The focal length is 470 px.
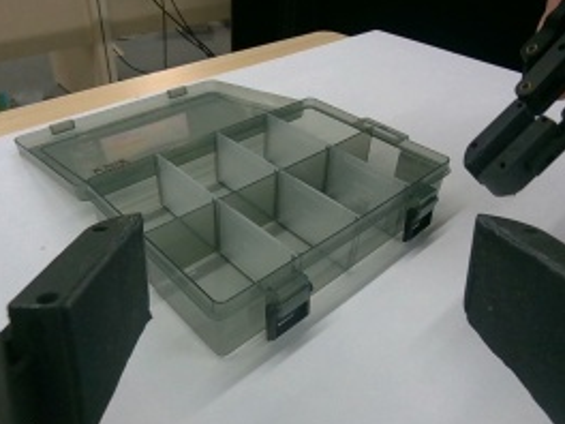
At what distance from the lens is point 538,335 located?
0.262ft

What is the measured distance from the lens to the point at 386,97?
22.66 inches

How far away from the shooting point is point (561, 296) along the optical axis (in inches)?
2.91

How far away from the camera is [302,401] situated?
238 millimetres

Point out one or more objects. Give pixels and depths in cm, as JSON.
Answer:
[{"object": "organizer box", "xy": [245, 200], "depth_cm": 34.1}]

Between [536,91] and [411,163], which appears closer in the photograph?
[536,91]

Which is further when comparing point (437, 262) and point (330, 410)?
point (437, 262)

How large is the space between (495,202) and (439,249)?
4.52 inches

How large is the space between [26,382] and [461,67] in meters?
0.67

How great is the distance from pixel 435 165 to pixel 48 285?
0.32 meters

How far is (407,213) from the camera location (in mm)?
345

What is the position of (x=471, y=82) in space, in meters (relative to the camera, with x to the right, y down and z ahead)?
(0.240, -0.165, 0.594)

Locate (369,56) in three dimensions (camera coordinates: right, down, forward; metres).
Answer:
(0.130, -0.233, 0.699)

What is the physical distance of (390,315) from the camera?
0.27 metres

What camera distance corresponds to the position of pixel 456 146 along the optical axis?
0.47 m

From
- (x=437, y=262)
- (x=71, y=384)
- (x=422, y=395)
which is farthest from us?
(x=437, y=262)

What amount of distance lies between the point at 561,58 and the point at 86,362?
0.24 metres

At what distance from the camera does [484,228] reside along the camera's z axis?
9.3 cm
